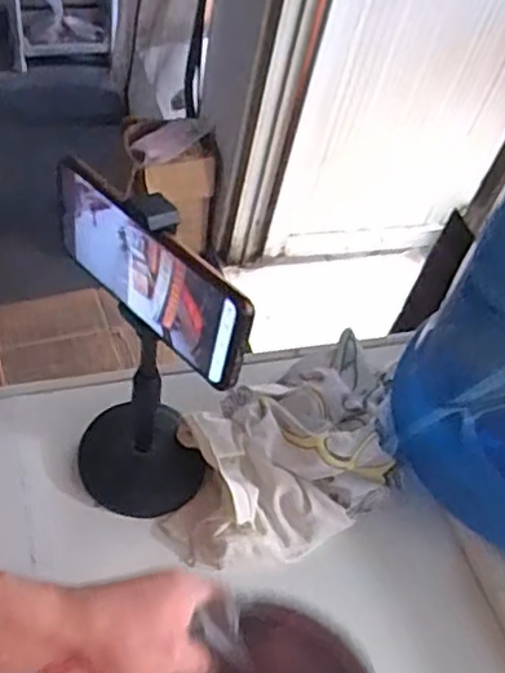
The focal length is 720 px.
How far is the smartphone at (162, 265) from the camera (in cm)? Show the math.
Edge pixels: (59, 196), (245, 354)
Physical size across the line of sight ≈ 14.8 cm
Size in pixels = √((245 - 59)² + (354 - 196)²) = 244 px
Distance = focal length × physical size / size in pixels = 720 × 14.8 / 244 = 43.7 cm
